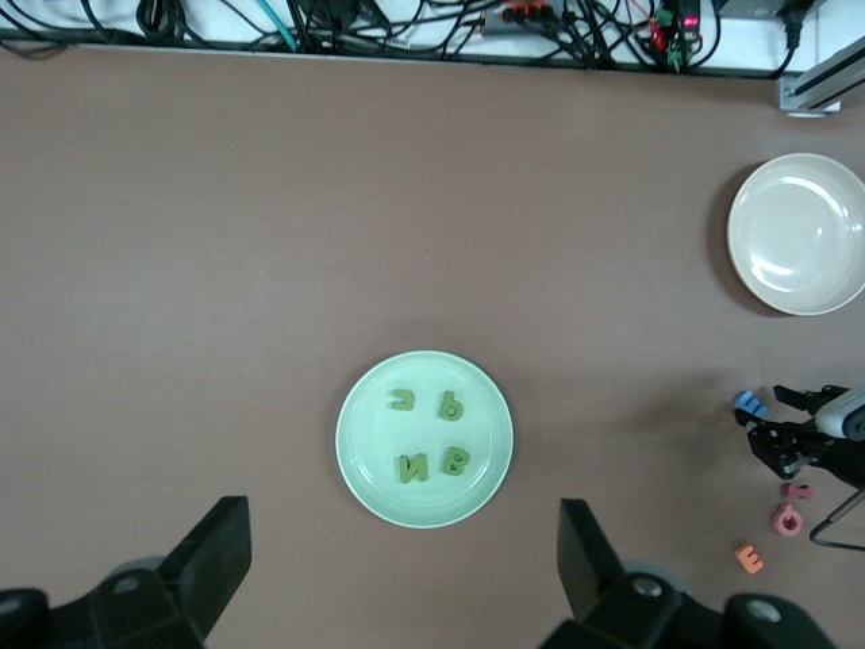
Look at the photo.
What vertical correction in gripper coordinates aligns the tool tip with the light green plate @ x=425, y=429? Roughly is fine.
9 centimeters down.

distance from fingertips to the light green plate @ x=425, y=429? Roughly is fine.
45 centimeters.

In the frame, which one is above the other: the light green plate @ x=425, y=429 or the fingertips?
The light green plate @ x=425, y=429.

